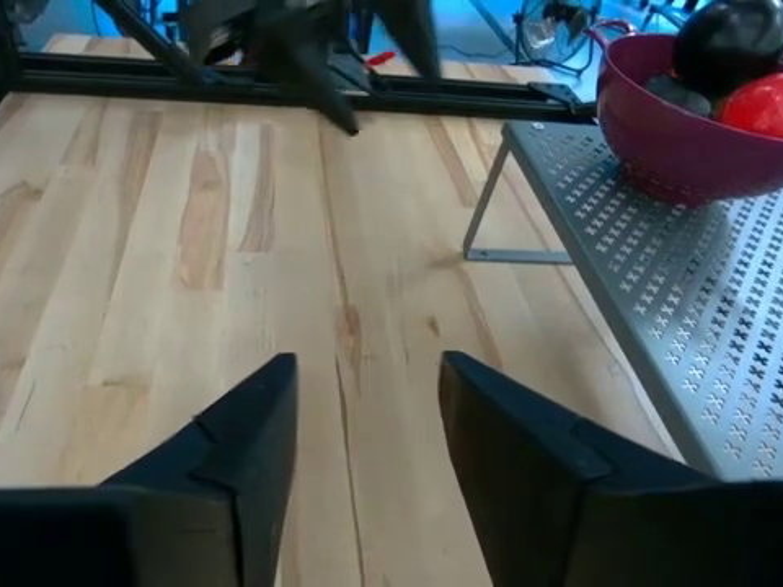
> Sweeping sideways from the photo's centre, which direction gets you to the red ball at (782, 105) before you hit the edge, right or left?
right
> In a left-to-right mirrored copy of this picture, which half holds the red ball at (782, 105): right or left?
left
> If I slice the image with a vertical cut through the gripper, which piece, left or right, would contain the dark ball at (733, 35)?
right
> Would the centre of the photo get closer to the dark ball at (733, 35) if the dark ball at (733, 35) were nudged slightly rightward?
no
